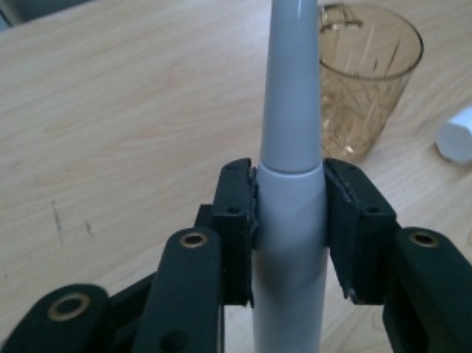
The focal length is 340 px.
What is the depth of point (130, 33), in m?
0.38
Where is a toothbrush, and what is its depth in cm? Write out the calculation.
Location: (289, 185)
Opposite edges: (258, 168), (321, 168)
Size in the image = 321 - 258 = 63 px
Actual size ≈ 1.7 cm
Distance = focal length × actual size / size in the image = 340 × 1.7 / 63 = 9.2 cm
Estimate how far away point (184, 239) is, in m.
0.07
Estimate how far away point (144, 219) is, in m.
0.26
